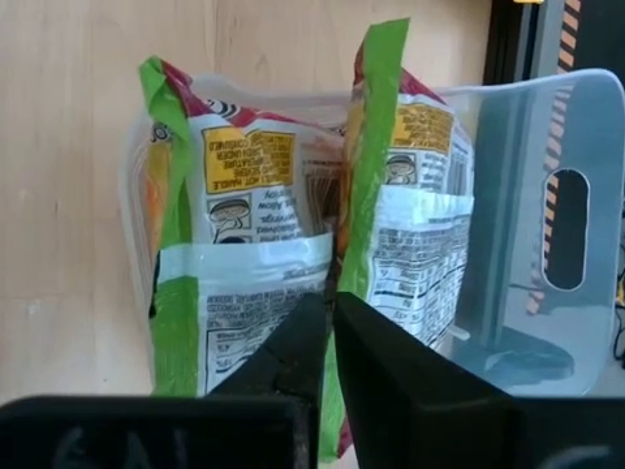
[request] Measure how far pixel 128,146 and pixel 293,193 are from each other. Give it in mm. Digits only.
[reply] 91
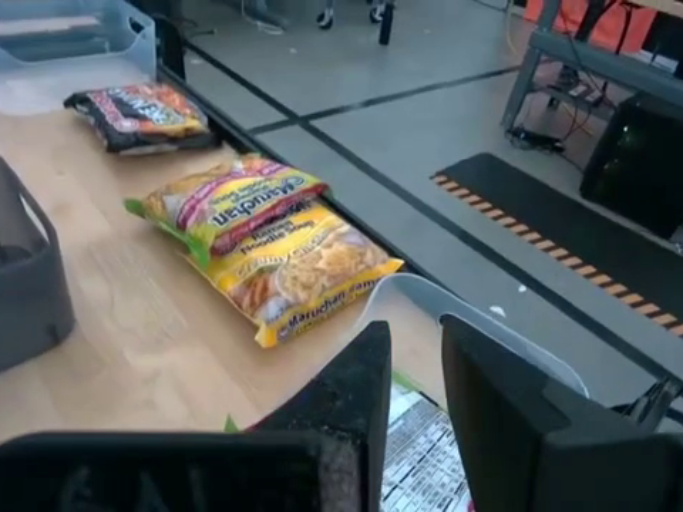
[request] Measure how far pixel 208,135 and pixel 263,71 are from each other. Give it in mm. Digits only.
[reply] 2594
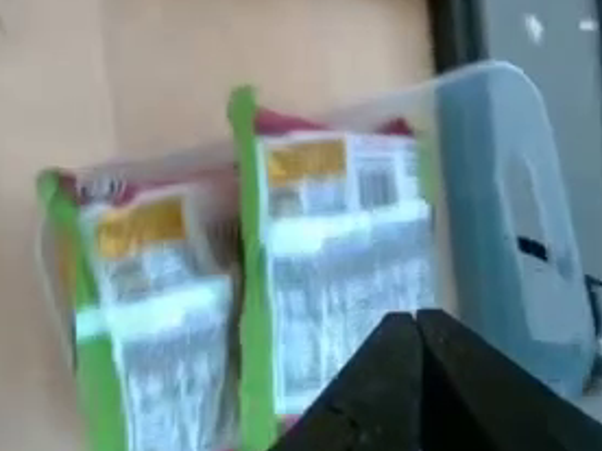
[request] Measure how far pixel 587,425 and pixel 384,35 are from each other. Give it in mm. Digits only.
[reply] 292
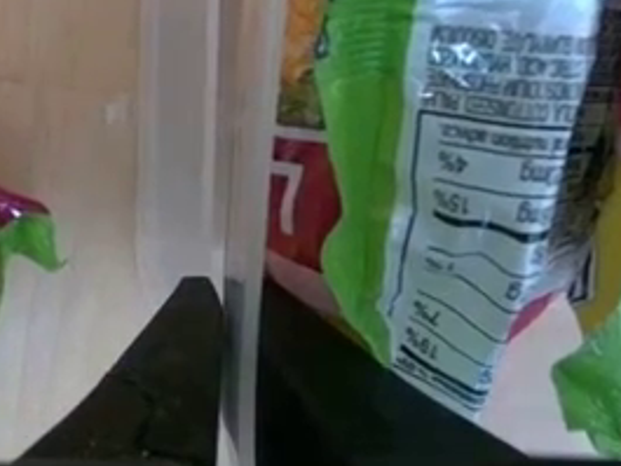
[request] Measure how far pixel 226,361 and pixel 94,347 are from each other. Give it in mm. Digits only.
[reply] 91
